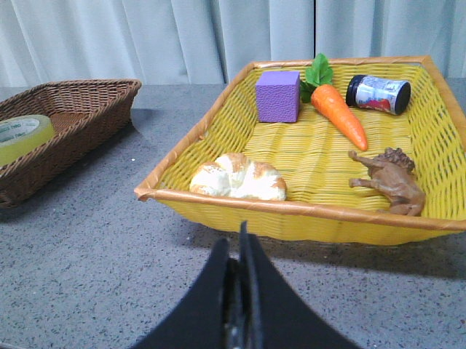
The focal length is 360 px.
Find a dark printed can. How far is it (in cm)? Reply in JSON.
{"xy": [371, 92], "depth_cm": 52.0}
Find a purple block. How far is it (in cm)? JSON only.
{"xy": [277, 87], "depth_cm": 51.7}
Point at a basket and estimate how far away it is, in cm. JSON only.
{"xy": [322, 210], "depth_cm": 27.8}
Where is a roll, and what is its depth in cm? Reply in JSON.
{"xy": [25, 132], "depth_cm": 51.8}
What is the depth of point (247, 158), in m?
0.378
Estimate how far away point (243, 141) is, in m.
0.511
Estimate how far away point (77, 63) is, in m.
0.893
